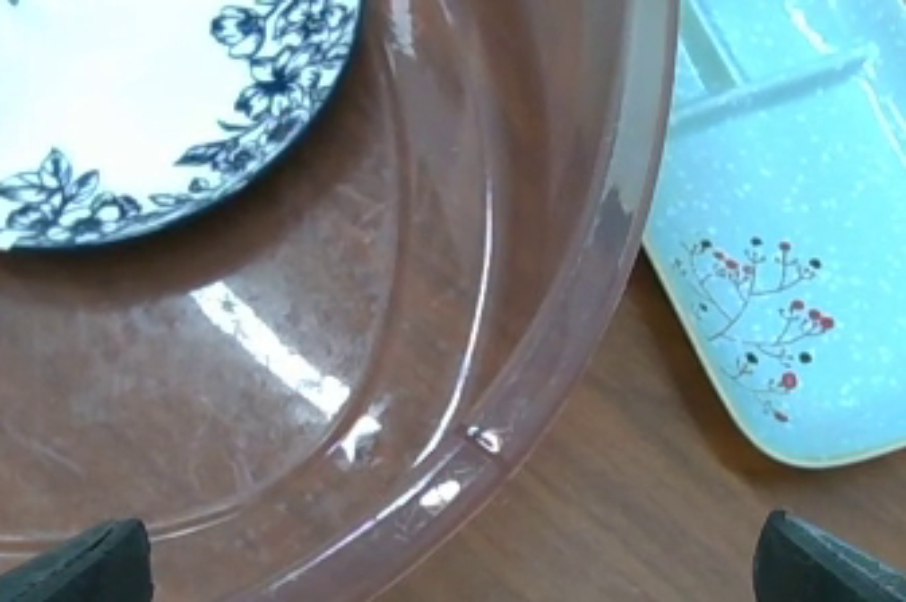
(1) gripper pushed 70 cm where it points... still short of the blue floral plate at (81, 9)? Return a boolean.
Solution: False
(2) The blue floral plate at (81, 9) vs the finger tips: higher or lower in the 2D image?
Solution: Higher
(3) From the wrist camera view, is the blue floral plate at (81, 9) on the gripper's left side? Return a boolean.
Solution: True
